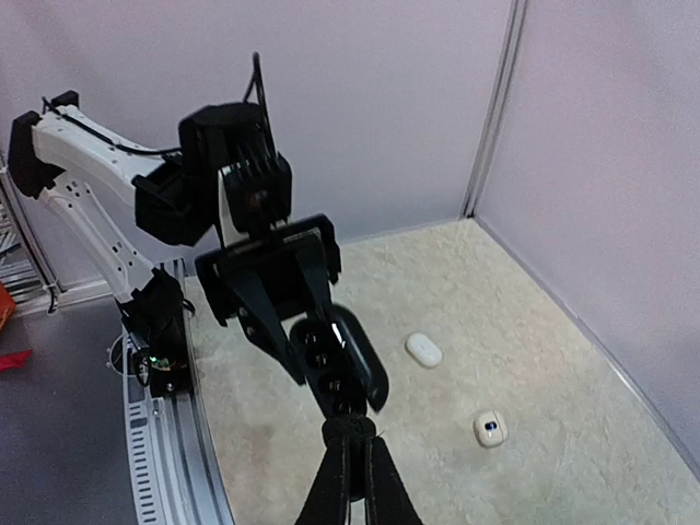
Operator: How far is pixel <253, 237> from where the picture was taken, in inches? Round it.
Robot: 10
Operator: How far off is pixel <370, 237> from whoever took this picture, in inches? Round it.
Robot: 33
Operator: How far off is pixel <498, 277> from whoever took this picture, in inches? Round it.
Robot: 30
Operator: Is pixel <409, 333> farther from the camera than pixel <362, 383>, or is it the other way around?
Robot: pixel <409, 333>
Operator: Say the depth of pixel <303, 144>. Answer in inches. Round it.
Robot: 27
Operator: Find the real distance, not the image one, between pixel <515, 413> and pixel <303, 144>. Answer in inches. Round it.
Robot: 24
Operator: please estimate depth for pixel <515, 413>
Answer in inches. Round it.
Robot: 20
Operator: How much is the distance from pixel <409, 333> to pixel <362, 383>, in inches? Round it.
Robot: 19
